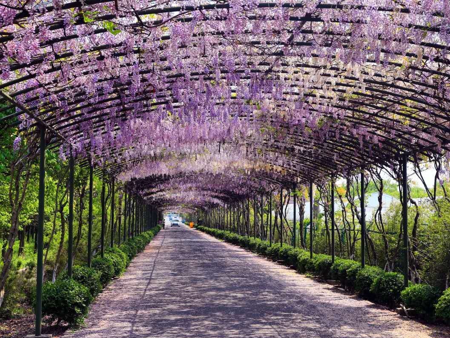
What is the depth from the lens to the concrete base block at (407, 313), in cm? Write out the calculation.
Edges: (395, 310), (415, 313)
Real size parallel to the image plane: about 30.6 cm
Apparent size = sqrt((415 - 395)^2 + (313 - 310)^2) = 20 px
Focal length: about 510 px
Depth = focal length * real size / apparent size = 510 * 30.6 / 20 = 780.3 cm
